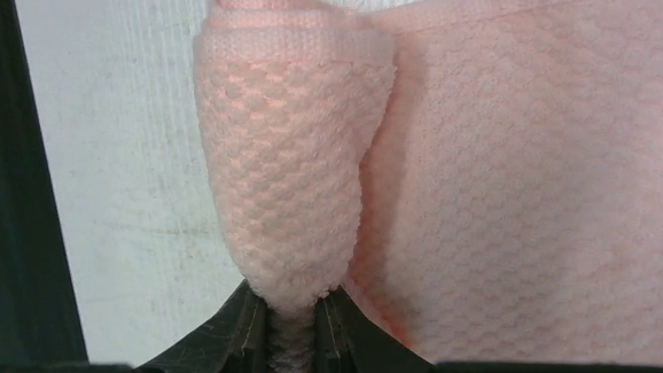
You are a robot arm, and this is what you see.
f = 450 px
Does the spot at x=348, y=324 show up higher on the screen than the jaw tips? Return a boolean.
false

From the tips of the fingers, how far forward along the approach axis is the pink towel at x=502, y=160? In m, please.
0.008

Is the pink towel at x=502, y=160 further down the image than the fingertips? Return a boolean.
false

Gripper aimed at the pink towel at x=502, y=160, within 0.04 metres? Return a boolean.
false

